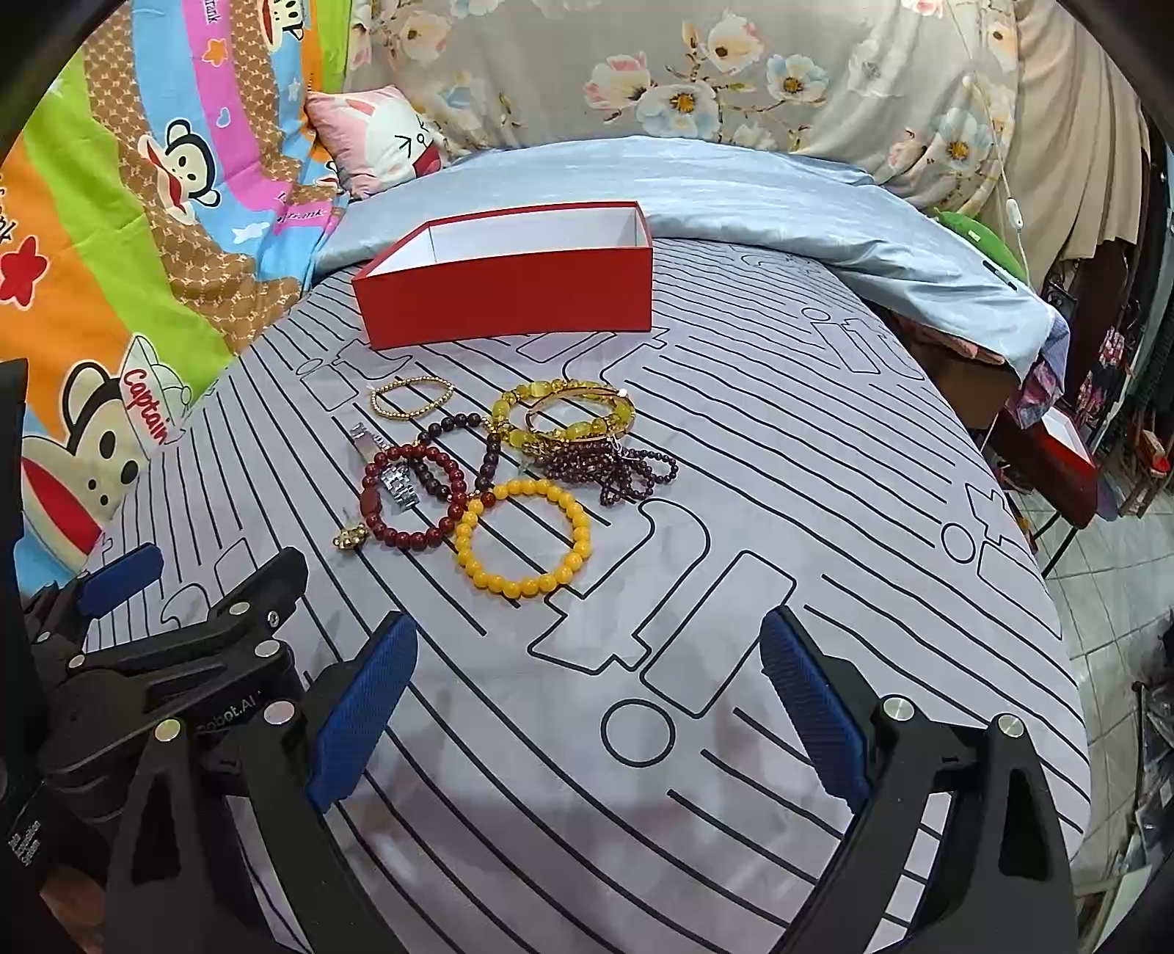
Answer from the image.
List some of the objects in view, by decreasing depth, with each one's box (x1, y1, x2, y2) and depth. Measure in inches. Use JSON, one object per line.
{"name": "light blue blanket", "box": [316, 136, 1068, 379], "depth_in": 17.0}
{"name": "red box", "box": [352, 201, 652, 350], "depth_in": 11.1}
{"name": "gold bangle", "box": [486, 379, 635, 454], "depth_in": 9.7}
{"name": "silver wristwatch", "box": [348, 423, 420, 510], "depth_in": 8.9}
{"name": "dark brown bead bracelet", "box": [409, 413, 501, 508], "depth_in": 8.7}
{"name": "red bead bracelet", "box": [359, 443, 468, 551], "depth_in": 8.4}
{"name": "yellow bead bracelet", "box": [454, 478, 591, 600], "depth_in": 7.5}

